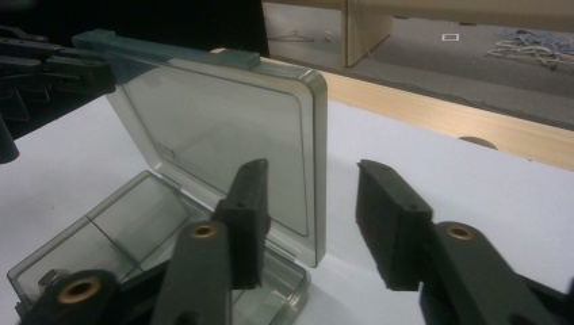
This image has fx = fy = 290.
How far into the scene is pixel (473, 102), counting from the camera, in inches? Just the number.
52

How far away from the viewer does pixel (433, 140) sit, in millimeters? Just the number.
319

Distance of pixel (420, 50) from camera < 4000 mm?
Yes.

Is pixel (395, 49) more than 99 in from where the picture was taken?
No.

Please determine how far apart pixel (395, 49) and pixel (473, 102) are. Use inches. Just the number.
26

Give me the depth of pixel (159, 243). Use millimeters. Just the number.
268

